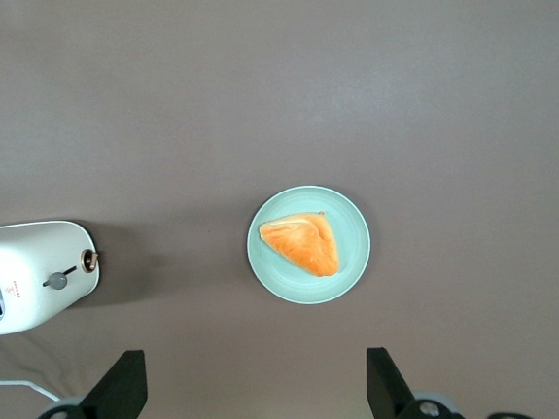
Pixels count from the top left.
**Give the 3D distance separating the point at [141, 275] and the pastry plate at pixel [354, 264]. (Unit: inches) Round it.**
I get 15 in.

**does the camera sit more than 10 in from the point at [441, 127]
Return a boolean.**
True

**need distance the point at [473, 19] to the point at [377, 227]
(Unit: inches) Round it.**
The distance is about 14 in.

**distance from camera to the pastry plate at pixel [354, 264], in inches? Round it.**
Close to 25 in.

**what depth is the point at [460, 388] at
(Unit: inches) Round it.**
The point at [460, 388] sits about 26 in away.

**Depth difference? the point at [316, 382] vs. the point at [473, 19]. (Unit: inches) Round it.**
The point at [316, 382] is farther by 4 in.

**Depth reading at the point at [141, 275], in inches? Round it.**
About 26 in from the camera.

**Need depth of the point at [107, 392] from the camera. (Unit: inches) Round it.**
Its depth is about 4 in.

